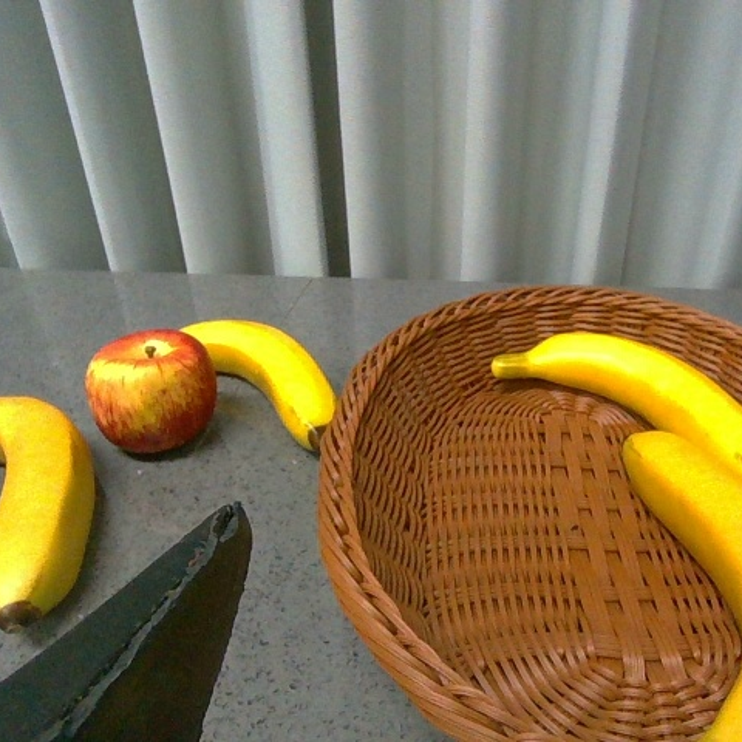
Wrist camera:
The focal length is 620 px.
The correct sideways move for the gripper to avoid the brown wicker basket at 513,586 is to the left.
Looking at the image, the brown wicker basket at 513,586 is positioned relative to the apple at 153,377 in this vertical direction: down.
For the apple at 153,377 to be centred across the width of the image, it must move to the right.
